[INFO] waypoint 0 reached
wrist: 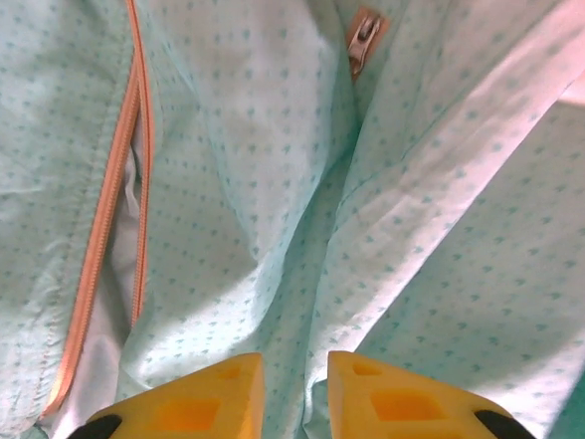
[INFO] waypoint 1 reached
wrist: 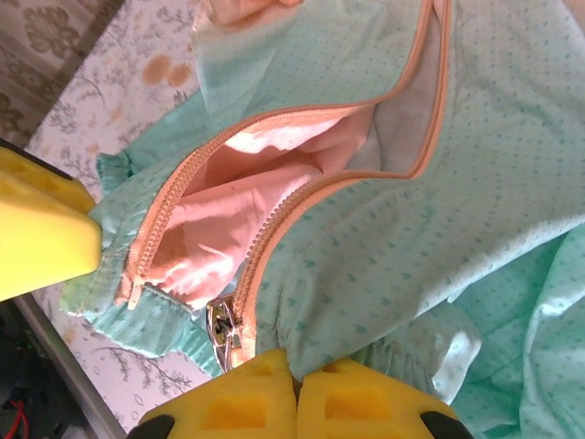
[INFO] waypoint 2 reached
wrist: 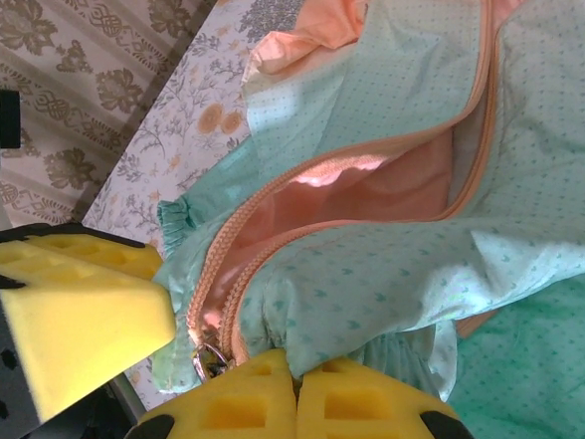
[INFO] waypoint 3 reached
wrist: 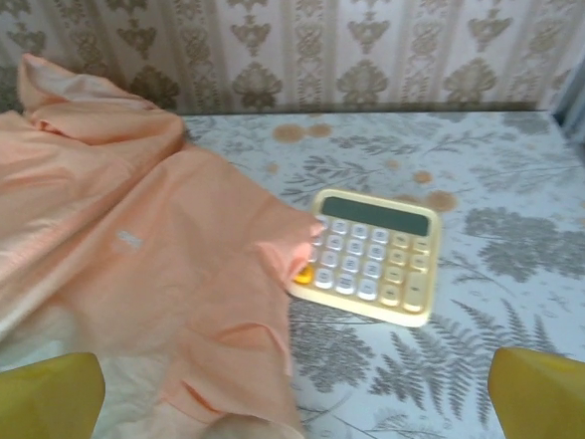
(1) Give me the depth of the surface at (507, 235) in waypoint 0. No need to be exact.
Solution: Maybe 11 cm.
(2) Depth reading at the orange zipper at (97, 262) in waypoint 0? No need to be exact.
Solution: About 16 cm.
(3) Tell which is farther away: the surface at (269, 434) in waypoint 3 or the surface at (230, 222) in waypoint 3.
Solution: The surface at (230, 222) in waypoint 3.
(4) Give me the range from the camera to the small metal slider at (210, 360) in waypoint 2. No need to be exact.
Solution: Around 10 cm.
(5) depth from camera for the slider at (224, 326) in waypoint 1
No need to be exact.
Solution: I'd estimate 10 cm.
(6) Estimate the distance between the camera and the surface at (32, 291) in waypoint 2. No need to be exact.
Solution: The surface at (32, 291) in waypoint 2 sits about 9 cm away.
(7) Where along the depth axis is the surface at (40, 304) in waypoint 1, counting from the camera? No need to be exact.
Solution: The surface at (40, 304) in waypoint 1 sits about 39 cm away.
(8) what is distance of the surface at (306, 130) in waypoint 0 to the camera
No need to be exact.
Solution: 11 cm, roughly.
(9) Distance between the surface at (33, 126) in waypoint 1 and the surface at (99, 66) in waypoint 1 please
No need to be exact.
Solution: Straight line: 17 cm.
